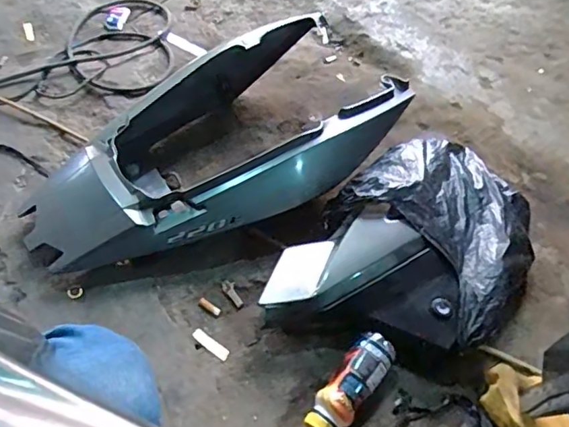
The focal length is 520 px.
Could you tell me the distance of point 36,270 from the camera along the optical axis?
28.34 inches

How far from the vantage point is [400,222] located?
2.462 feet

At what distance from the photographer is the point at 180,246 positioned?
29.27 inches

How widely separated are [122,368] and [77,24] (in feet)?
3.057

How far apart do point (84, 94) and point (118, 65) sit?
109mm

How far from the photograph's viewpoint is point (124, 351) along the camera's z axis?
37.4 cm

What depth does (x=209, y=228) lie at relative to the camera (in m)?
0.749

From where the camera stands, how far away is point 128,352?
1.232ft

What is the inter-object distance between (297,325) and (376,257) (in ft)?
0.472

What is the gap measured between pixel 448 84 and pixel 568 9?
0.416 meters

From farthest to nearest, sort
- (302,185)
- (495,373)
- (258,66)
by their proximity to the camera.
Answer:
(258,66)
(302,185)
(495,373)

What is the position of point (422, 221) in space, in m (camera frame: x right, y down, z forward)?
(0.194, 0.011, 0.754)

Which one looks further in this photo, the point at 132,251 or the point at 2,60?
the point at 2,60

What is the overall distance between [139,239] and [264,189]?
0.644ft

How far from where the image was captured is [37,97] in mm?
924

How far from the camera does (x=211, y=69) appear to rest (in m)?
0.869

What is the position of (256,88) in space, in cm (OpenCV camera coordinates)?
(-5.6, -24.8, 101.4)

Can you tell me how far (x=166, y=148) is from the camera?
912mm

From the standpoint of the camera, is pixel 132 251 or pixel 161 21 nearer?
pixel 132 251

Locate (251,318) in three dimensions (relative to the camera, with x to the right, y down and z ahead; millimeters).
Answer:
(-48, 148, 743)

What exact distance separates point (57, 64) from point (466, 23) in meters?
0.873

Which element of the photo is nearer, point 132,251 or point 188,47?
point 132,251

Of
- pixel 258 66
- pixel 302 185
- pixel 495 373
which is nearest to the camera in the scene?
pixel 495 373
